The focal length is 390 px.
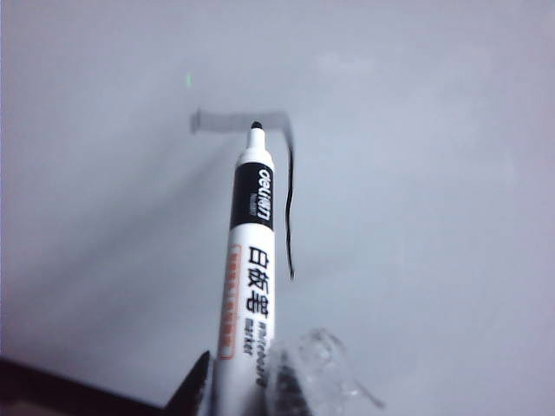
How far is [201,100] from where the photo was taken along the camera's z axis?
0.737ft

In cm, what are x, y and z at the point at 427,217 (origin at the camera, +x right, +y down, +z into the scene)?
(8.4, 0.6, 22.7)

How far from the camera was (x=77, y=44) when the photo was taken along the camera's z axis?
0.744 ft

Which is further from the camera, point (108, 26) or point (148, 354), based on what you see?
point (148, 354)

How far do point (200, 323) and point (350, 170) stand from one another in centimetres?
20.7

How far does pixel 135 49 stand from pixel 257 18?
74 millimetres

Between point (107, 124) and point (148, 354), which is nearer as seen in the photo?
point (107, 124)

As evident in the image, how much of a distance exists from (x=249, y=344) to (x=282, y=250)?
0.586ft

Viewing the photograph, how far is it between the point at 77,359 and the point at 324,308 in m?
0.32

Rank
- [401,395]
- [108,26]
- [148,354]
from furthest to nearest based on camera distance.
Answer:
1. [148,354]
2. [401,395]
3. [108,26]

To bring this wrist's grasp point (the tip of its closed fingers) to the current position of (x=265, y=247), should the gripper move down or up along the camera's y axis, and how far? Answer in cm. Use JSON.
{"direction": "up", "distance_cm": 2.5}

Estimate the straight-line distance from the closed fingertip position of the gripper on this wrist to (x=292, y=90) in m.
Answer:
0.15

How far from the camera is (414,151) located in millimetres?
208

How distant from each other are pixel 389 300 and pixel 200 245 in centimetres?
14.0

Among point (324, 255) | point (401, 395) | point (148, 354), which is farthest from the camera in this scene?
point (148, 354)

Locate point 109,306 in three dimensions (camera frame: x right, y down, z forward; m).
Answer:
(-0.162, 0.093, 0.372)

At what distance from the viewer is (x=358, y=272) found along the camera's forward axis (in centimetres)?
26.5

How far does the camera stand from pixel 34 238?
13.61 inches

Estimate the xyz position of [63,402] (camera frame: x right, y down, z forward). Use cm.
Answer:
(-25.9, 23.2, 46.8)

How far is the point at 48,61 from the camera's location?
23.8cm

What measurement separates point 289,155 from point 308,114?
0.03m

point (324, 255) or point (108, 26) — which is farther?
point (324, 255)

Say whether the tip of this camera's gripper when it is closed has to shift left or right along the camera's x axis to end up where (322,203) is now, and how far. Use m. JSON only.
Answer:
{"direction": "right", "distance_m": 0.033}

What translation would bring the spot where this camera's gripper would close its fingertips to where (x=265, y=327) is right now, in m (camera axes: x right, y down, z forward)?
(0.005, -0.006, 0.005)

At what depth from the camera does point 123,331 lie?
15.32 inches

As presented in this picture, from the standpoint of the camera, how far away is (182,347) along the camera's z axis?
375 millimetres

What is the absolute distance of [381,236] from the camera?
0.24 metres
